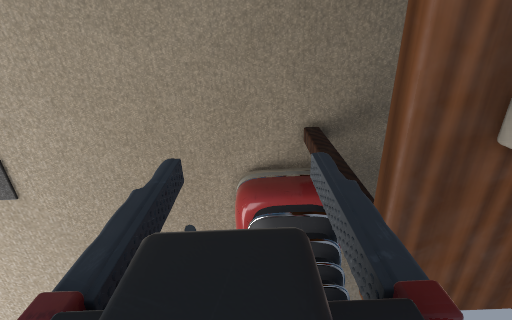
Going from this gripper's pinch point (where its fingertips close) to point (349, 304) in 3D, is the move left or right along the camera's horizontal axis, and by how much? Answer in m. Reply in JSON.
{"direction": "right", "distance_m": 0.027}

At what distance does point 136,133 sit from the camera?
1.124 m

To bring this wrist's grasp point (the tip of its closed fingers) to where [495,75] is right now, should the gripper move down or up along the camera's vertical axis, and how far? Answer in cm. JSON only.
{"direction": "up", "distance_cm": 9.7}

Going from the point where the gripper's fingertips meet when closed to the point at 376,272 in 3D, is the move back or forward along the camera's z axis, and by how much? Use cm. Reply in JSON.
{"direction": "back", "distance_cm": 8.9}

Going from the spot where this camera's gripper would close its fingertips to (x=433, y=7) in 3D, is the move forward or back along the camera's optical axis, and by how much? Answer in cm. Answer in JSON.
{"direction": "forward", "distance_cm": 9.4}

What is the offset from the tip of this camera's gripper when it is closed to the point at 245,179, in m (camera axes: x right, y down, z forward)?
(-0.039, 0.079, 0.963)

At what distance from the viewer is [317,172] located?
0.150 m

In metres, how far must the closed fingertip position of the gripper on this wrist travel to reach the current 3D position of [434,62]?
0.251

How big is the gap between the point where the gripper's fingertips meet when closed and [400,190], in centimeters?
26.7

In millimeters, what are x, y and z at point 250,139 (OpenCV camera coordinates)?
(-24, -88, 1142)

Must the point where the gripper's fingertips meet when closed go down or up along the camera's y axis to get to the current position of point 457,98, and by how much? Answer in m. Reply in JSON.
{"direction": "up", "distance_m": 0.074}

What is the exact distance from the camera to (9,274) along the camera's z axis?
4.745 ft

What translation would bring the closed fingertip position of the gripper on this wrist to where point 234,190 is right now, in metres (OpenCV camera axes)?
(-0.095, 0.139, 1.078)

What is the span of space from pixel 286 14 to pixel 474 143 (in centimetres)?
81.8

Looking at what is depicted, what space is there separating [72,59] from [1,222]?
0.937 meters

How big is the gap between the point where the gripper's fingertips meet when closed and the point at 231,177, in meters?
1.057

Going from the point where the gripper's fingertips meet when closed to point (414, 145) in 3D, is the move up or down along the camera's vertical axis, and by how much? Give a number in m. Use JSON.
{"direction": "up", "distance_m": 0.022}

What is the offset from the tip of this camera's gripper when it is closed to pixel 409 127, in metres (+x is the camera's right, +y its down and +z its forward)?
(0.187, -0.043, 0.144)

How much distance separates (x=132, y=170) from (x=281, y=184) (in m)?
0.676

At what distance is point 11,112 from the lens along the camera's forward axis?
3.545ft
